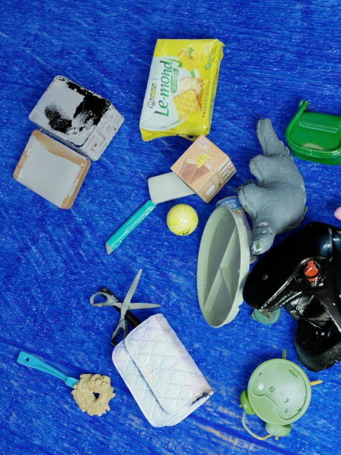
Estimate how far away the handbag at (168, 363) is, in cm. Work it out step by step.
Opposite edges: (131, 330), (187, 416)
Real span across the view ≈ 20.0 cm
Apparent span = √((187 - 131)² + (416 - 330)²) = 103 px
Focal length ≈ 580 px
Depth = focal length × real span / apparent span = 580 × 20.0 / 103 = 112.6 cm
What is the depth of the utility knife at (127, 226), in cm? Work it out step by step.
Opposite edges: (152, 201), (106, 250)
Real span across the view ≈ 14.6 cm
Apparent span = √((152 - 106)² + (250 - 201)²) = 67 px
Depth = focal length × real span / apparent span = 580 × 14.6 / 67 = 126.4 cm
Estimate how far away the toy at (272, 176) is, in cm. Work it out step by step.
Opposite edges: (260, 119), (287, 231)
Real span across the view ≈ 22.1 cm
Apparent span = √((287 - 260)² + (231 - 119)²) = 115 px
Depth = focal length × real span / apparent span = 580 × 22.1 / 115 = 111.5 cm
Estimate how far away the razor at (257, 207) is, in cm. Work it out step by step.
Opposite edges: (260, 176), (260, 248)
Real span across the view ≈ 14.6 cm
Apparent span = 248 - 176 = 72 px
Depth = focal length × real span / apparent span = 580 × 14.6 / 72 = 117.6 cm
